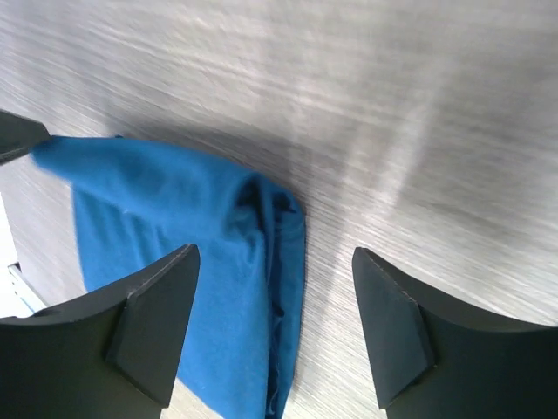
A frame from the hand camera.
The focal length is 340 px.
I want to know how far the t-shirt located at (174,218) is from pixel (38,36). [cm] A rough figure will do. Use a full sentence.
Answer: From the t-shirt located at (174,218) to pixel (38,36) it is 27 cm.
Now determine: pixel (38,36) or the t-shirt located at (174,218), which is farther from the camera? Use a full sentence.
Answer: Of the pair pixel (38,36) and the t-shirt located at (174,218), the one farther out is pixel (38,36).
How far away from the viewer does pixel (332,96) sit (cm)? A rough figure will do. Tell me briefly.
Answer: The range from the camera to pixel (332,96) is 17 cm.
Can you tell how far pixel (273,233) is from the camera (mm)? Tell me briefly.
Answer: The distance from the camera to pixel (273,233) is 200 mm.
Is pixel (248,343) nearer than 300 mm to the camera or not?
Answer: yes
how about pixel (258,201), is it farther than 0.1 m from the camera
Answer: yes
